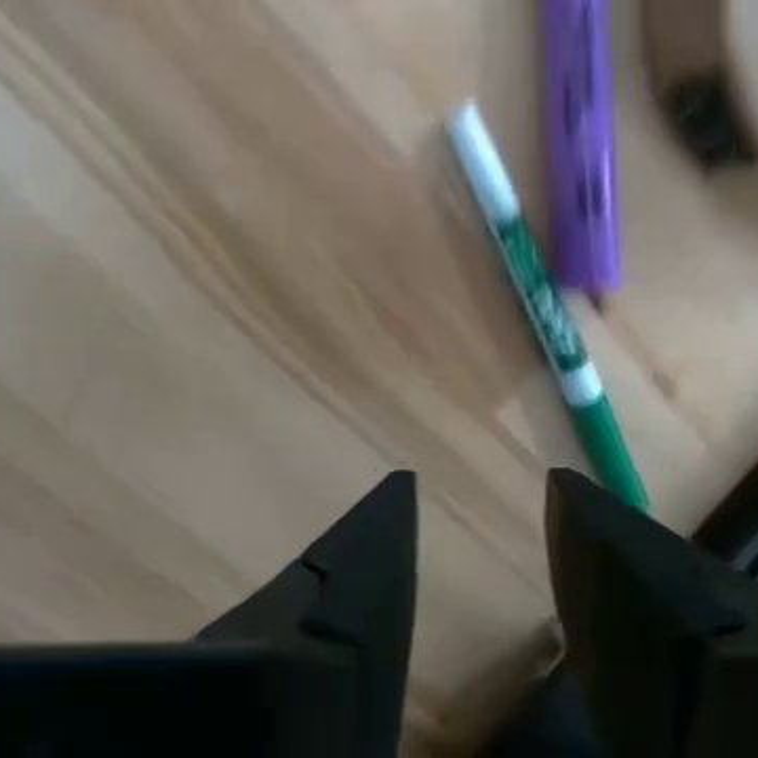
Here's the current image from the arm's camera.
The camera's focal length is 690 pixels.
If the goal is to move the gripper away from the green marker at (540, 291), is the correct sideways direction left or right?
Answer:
left
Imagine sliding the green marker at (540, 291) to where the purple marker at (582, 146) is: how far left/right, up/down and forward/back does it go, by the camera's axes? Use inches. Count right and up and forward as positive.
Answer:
[0.4, 1.5, -0.5]
